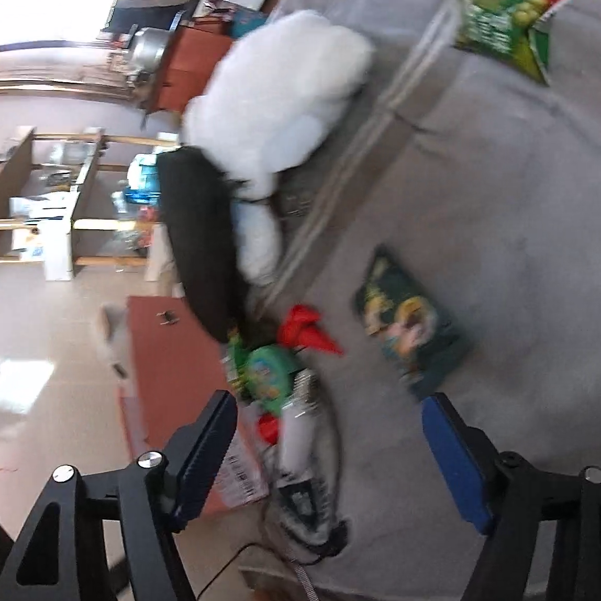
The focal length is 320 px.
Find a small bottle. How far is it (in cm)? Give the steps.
Position in the image: (299, 411)
Opposite edges: (280, 419), (316, 427)
Apparent size = √((316 − 280)² + (427 − 419)²) = 37 px
True size ≈ 2.9 cm
Depth = focal length × true size / apparent size = 320 × 2.9 / 37 = 25.1 cm
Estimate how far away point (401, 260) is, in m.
0.180
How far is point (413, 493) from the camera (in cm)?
17.0
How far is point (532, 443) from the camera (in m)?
0.115
